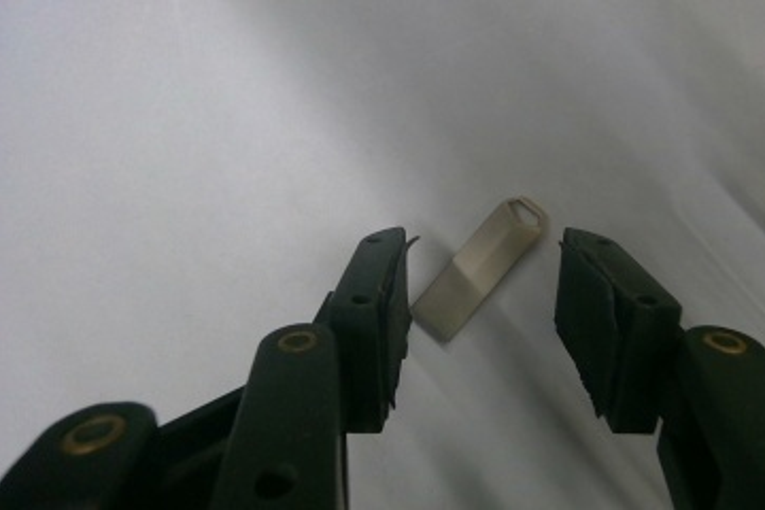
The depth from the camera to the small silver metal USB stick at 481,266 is 11 cm.
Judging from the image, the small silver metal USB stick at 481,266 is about 4 cm long.
